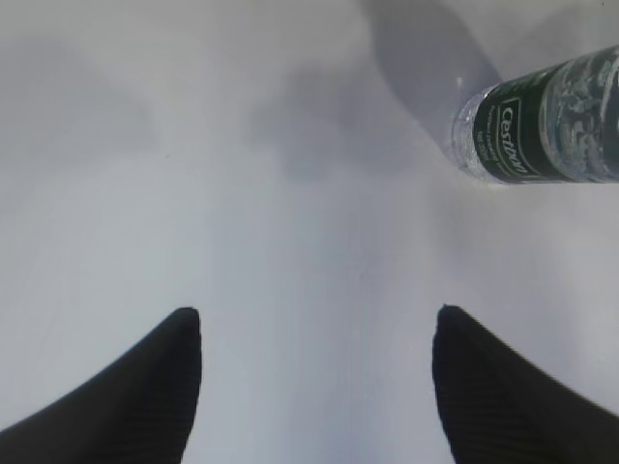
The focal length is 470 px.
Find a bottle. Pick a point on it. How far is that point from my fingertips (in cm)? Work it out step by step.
Where the fingertips would meet: at (318, 342), depth ≈ 12.0 cm
Bottle: at (545, 126), depth ≈ 21.9 cm
Ahead = object depth - fingertip depth = 21.9 - 12.0 = 9.9 cm
Right of the fingertips ≈ 10.5 cm
Down from the fingertips ≈ -7.3 cm
Distance = sqrt(ahead^2 + right^2 + down^2) = sqrt(9.9^2 + 10.5^2 + (-7.3)^2) = 16.2 cm
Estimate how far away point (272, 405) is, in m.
0.278
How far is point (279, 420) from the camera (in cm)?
28.0
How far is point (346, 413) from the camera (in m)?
0.289
